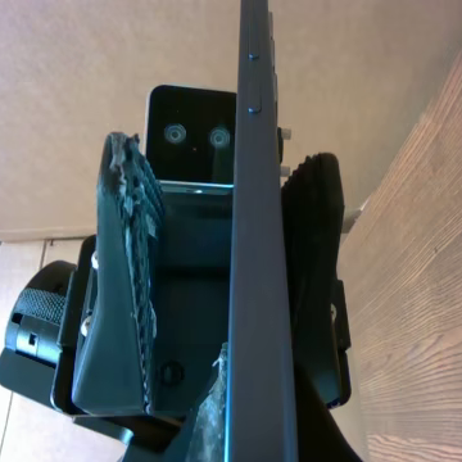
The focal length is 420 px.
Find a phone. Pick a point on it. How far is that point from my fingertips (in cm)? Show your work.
Where the fingertips would meet: at (273, 382), depth ≈ 9.5 cm
Phone: at (191, 113), depth ≈ 17.6 cm
Ahead = object depth - fingertip depth = 17.6 - 9.5 = 8.1 cm
Right of the fingertips ≈ -3.5 cm
Down from the fingertips ≈ -8.4 cm
Total distance = √(ahead² + right² + down²) = √(8.1² + (-3.5)² + (-8.4)²) = 12.2 cm
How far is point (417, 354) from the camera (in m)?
0.553
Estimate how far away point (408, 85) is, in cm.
48.9
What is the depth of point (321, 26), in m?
0.400
